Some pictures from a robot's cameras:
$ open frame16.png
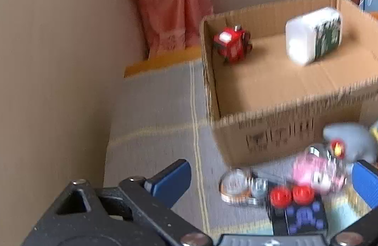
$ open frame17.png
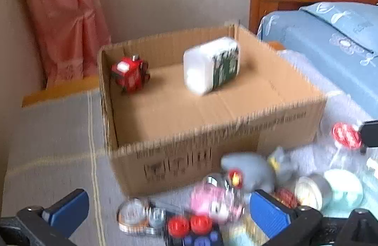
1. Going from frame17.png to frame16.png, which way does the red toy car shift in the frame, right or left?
Right
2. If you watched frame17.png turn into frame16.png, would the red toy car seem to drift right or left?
Right
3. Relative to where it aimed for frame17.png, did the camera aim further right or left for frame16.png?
Left
